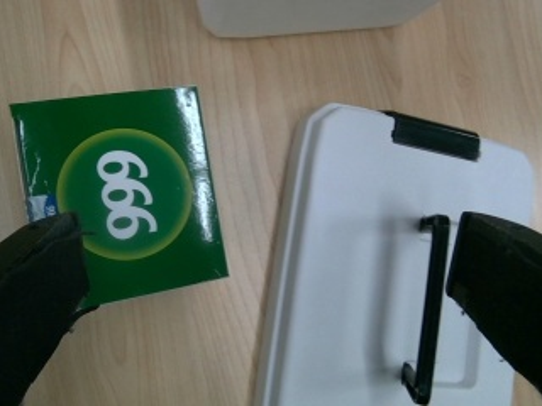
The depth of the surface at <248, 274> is 24.0cm.
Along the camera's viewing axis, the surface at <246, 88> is 24.3cm out.
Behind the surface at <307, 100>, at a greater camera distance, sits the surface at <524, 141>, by 6.1cm.
